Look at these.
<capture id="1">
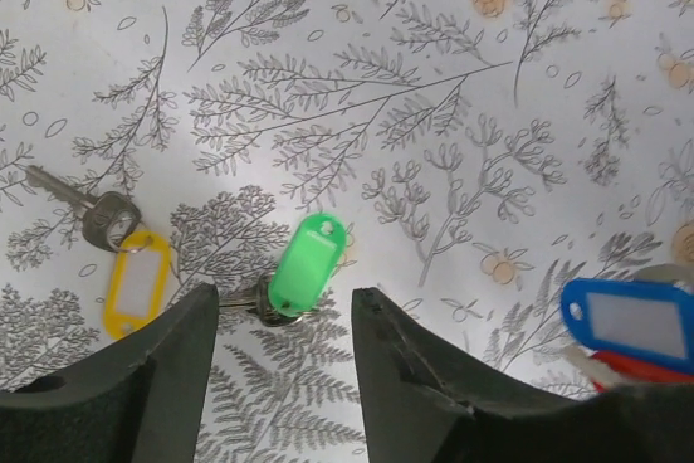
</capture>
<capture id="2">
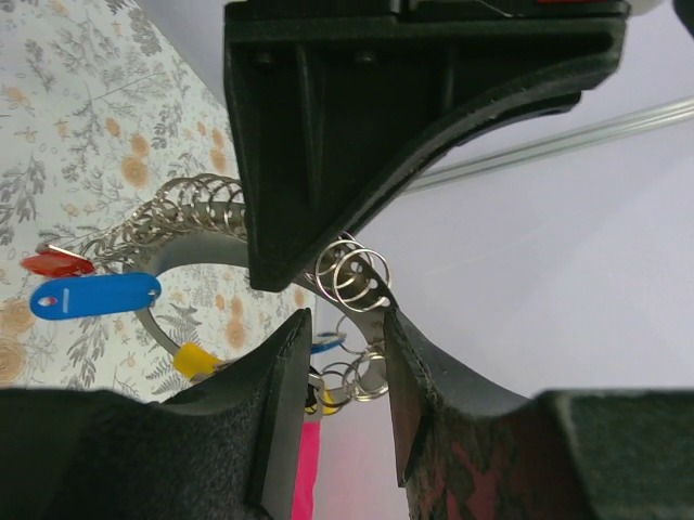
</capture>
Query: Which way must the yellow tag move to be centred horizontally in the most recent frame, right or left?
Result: right
